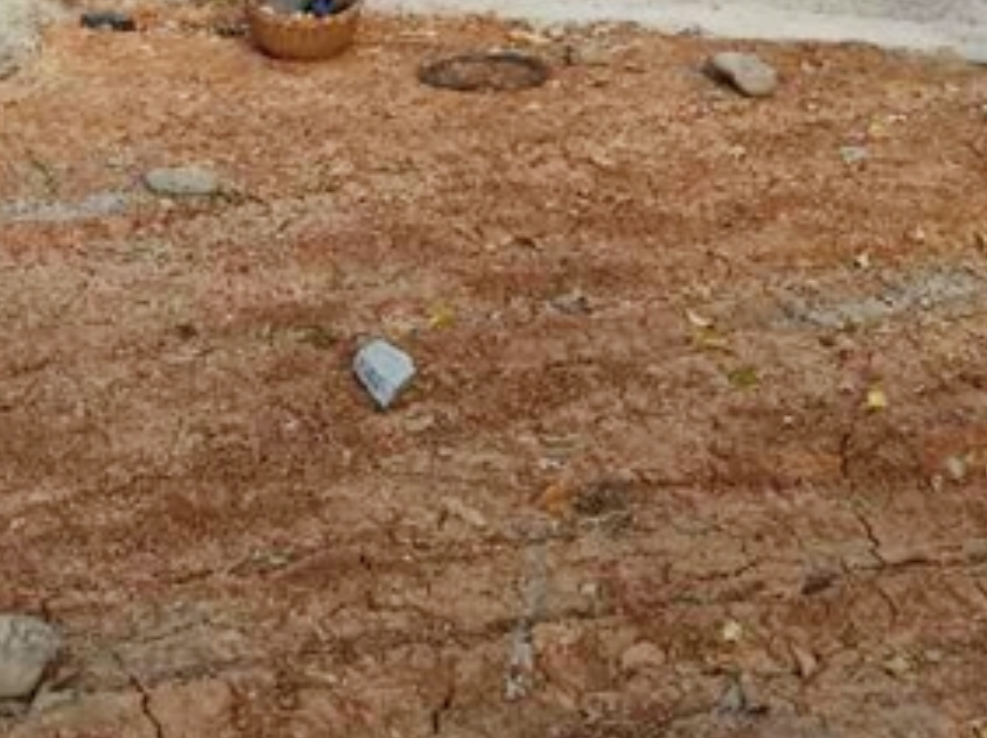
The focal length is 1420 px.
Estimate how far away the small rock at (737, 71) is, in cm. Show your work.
Endpoints: (712, 54), (776, 91)
Actual size ≈ 30.2 cm
Apparent size = √((776 − 712)² + (91 − 54)²) = 74 px
Depth = focal length × actual size ÷ apparent size = 1420 × 30.2 ÷ 74 = 579.5 cm
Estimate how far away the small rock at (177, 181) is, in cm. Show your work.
Endpoints: (142, 181), (221, 181)
Actual size ≈ 27.5 cm
Apparent size = 221 − 142 = 79 px
Depth = focal length × actual size ÷ apparent size = 1420 × 27.5 ÷ 79 = 494.3 cm
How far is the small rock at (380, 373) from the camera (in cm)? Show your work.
Endpoints: (357, 348), (403, 393)
Actual size ≈ 17.0 cm
Apparent size = √((403 − 357)² + (393 − 348)²) = 64 px
Depth = focal length × actual size ÷ apparent size = 1420 × 17.0 ÷ 64 = 377.2 cm
